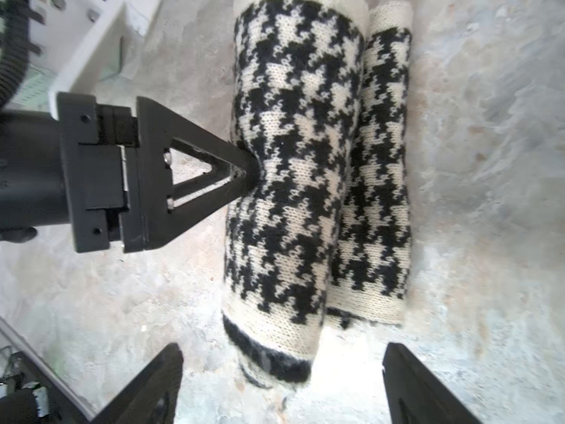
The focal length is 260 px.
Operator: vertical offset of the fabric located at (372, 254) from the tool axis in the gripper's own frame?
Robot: It's 2.6cm down in the gripper's frame.
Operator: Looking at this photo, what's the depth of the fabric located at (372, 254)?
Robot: Approximately 18.7cm.
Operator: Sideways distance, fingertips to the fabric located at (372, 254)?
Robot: Approximately 6.2cm right.
